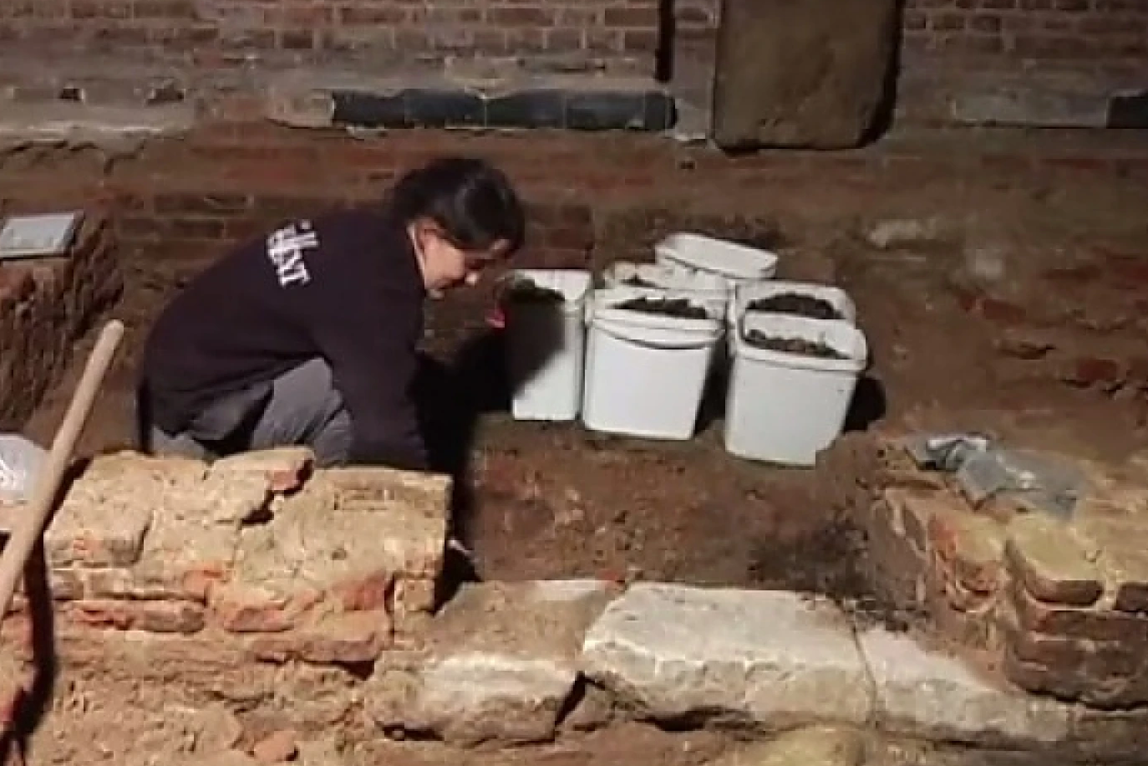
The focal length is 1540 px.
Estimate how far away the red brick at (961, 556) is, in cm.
284.0
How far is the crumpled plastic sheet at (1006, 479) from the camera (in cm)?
309.4
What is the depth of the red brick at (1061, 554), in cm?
263.7
